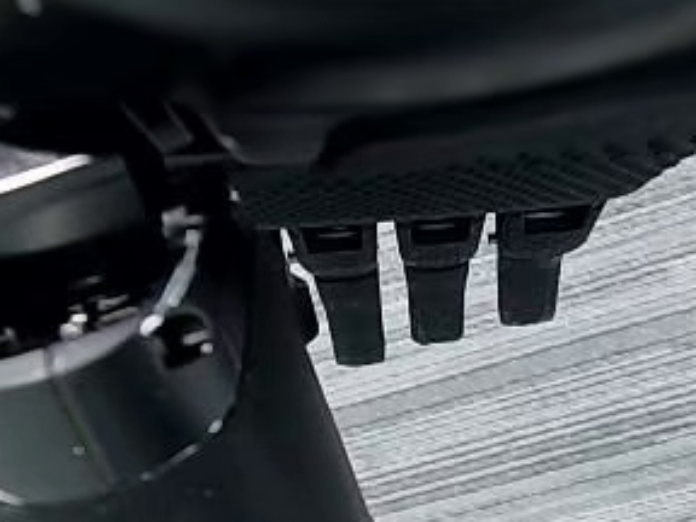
Along the camera's viewing axis, the spot at (218, 465) is 7 cm out.
Along the camera's viewing axis, the spot at (143, 346) is 7 cm out.
Along the camera's viewing axis, the spot at (421, 453) is 62 cm out.
